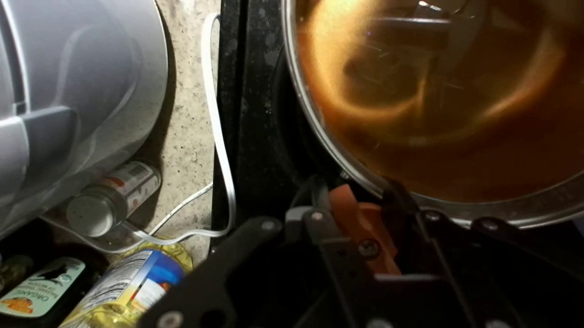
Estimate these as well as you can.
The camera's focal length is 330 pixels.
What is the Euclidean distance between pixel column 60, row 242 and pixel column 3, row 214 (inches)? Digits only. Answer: 11.5
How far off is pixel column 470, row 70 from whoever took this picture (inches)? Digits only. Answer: 11.4
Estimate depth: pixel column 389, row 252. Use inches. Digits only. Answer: 6.4
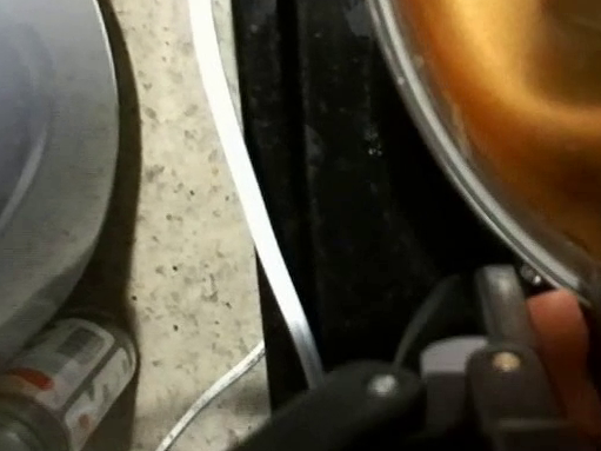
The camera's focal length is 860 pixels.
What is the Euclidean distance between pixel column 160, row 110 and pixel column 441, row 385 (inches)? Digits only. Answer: 10.7
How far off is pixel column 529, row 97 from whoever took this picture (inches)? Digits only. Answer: 11.6
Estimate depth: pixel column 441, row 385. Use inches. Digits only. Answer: 5.0
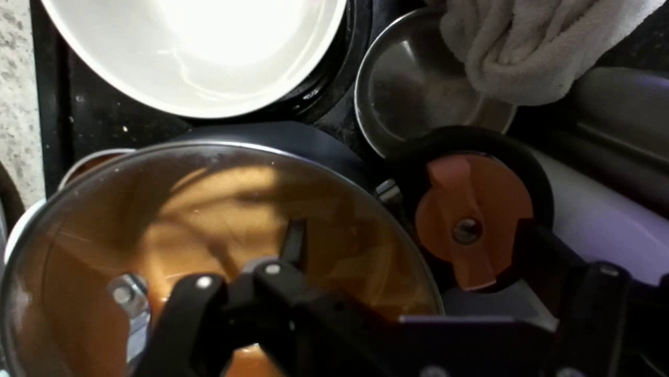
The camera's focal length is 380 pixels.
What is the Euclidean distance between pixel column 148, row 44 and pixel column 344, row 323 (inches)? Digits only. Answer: 8.7
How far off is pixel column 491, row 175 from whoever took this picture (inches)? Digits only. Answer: 6.4
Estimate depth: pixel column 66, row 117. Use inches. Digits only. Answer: 11.6
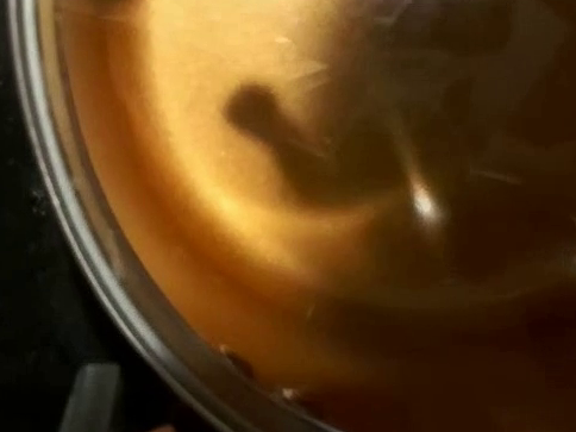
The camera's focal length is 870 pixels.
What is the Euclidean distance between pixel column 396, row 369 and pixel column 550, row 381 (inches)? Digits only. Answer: 1.9
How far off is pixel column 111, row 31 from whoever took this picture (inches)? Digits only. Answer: 11.0
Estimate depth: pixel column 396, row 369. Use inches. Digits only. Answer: 11.8
